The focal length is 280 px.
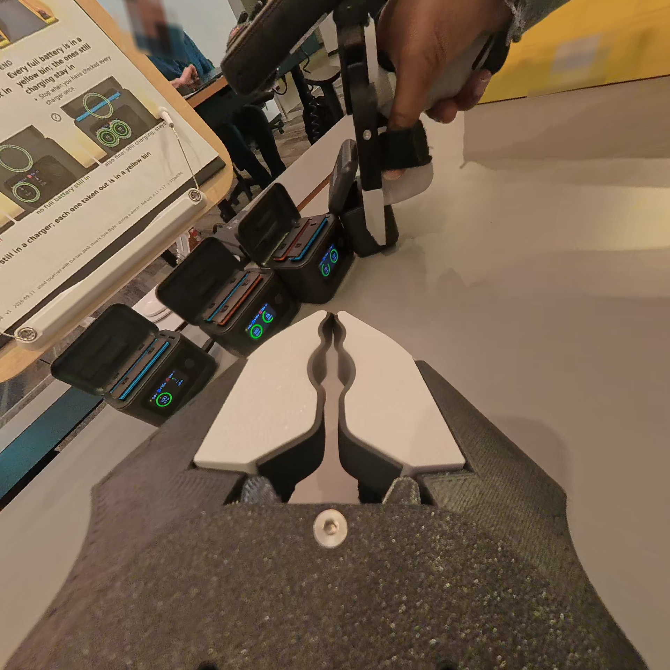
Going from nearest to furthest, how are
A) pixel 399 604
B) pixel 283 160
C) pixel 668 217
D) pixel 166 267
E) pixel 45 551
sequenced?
pixel 399 604 → pixel 668 217 → pixel 45 551 → pixel 166 267 → pixel 283 160

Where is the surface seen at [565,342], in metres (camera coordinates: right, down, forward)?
(0.134, 0.004, 0.164)

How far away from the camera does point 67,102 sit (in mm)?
256

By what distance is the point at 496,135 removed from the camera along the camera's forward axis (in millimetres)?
328

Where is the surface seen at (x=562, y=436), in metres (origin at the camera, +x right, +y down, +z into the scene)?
(0.112, 0.050, 0.139)

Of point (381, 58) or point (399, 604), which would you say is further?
point (381, 58)

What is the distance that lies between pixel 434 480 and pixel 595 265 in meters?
0.21

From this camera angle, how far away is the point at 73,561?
21.2 cm

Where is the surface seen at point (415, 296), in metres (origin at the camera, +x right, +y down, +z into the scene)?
(0.066, -0.032, 0.232)

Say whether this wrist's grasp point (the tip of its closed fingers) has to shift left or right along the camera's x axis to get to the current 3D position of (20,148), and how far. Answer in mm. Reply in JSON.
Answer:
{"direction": "left", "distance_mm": 270}

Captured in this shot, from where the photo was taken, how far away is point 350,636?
38 mm

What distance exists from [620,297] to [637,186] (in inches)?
4.39

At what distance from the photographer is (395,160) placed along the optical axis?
8.05 inches

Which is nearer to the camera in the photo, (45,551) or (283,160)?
(45,551)

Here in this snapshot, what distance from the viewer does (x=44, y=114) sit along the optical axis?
24.9 cm

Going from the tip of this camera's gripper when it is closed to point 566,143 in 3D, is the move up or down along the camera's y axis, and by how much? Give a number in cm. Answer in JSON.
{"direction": "up", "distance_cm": 17.3}

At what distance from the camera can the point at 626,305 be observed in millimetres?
162

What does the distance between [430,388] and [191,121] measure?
1.241 feet

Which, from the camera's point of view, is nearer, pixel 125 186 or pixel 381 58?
pixel 381 58

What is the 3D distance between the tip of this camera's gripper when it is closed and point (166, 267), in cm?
287.5

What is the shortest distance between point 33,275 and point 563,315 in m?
0.41

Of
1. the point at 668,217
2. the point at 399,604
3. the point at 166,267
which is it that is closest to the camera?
the point at 399,604

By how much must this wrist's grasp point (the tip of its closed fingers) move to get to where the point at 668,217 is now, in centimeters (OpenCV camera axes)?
(21.9, -6.7, 4.0)

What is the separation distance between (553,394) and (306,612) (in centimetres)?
16.5

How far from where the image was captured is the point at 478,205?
0.27m

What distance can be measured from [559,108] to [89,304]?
528 millimetres

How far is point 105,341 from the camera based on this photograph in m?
0.25
